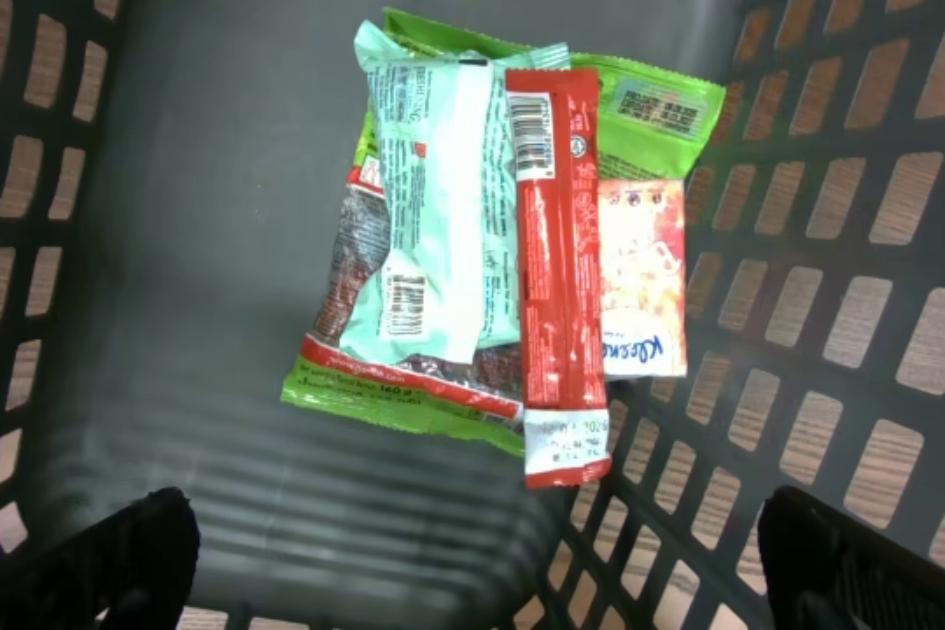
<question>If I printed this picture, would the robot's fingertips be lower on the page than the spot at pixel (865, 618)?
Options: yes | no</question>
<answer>no</answer>
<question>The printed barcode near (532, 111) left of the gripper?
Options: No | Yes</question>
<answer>No</answer>
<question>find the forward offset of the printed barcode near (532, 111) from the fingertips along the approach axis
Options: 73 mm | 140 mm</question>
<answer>140 mm</answer>
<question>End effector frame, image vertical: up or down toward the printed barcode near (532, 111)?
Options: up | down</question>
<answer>up</answer>
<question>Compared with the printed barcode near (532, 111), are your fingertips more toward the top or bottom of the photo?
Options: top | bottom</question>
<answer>bottom</answer>
